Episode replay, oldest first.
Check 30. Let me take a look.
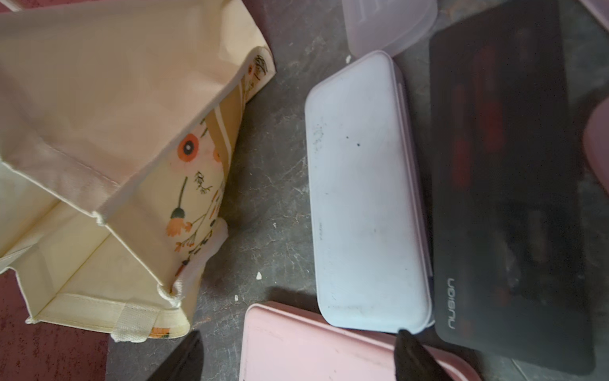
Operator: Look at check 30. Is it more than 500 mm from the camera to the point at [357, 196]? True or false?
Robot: False
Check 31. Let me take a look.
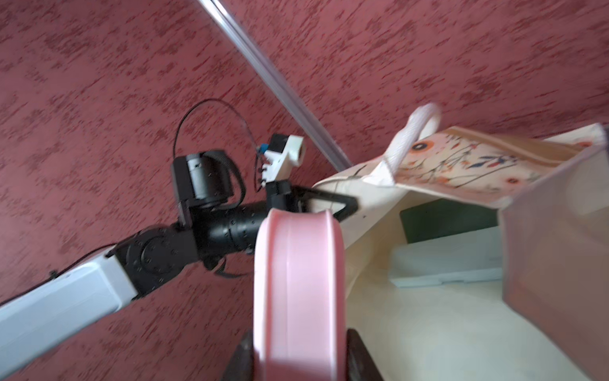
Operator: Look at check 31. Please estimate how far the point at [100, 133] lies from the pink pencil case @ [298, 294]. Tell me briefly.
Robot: Roughly 661 mm in a straight line.
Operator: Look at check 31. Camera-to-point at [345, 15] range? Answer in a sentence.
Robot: The camera is 545 mm from the point at [345, 15].
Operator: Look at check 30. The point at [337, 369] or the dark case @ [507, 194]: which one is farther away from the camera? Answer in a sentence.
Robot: The point at [337, 369] is the more distant one.
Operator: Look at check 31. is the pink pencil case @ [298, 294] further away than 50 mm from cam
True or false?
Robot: True
